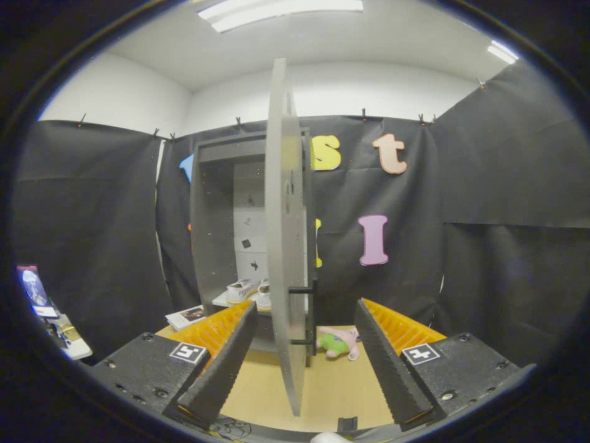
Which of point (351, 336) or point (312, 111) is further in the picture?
point (312, 111)

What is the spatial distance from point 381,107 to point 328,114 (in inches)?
14.75

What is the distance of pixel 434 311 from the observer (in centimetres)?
96.6

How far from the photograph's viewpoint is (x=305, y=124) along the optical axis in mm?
1125

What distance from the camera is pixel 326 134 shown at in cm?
109.6

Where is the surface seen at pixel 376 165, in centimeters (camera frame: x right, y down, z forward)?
(44.8, -36.3, 103.6)

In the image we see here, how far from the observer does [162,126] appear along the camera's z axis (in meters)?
1.222

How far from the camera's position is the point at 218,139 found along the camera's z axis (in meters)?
0.617

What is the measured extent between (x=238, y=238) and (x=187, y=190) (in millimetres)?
654

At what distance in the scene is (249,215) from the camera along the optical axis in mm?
891

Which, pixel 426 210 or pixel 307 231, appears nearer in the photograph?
pixel 307 231

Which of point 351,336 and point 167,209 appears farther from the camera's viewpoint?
point 167,209

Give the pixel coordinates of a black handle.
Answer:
(311,316)

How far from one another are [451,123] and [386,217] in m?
0.779

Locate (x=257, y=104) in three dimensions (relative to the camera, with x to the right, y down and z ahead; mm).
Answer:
(-303, -1042, 1319)

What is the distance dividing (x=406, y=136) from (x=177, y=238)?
1.624 metres

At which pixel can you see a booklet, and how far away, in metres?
(187, 316), 0.812 metres

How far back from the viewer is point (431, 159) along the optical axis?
0.976 meters

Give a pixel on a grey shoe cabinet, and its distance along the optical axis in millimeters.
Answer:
(215, 215), 747 millimeters

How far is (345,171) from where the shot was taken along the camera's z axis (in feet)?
3.512
